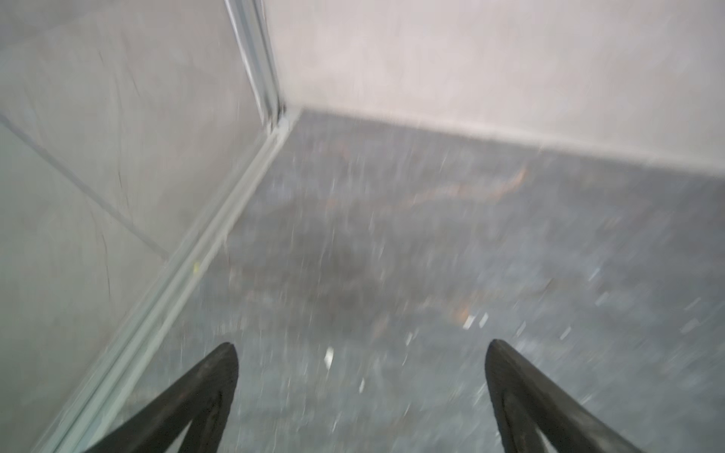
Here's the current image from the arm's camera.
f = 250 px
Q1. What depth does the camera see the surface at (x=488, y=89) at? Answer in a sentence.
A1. I'd estimate 36.8 centimetres.

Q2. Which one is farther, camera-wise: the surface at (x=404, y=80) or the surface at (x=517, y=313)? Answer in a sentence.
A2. The surface at (x=404, y=80) is farther.

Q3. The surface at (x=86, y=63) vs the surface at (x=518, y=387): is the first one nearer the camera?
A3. no

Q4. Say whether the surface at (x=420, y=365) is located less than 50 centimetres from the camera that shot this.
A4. yes

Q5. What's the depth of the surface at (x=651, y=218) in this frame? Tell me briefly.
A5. Estimated at 31.3 centimetres.

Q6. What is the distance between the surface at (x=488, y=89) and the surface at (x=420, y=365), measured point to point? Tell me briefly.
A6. About 35.5 centimetres.

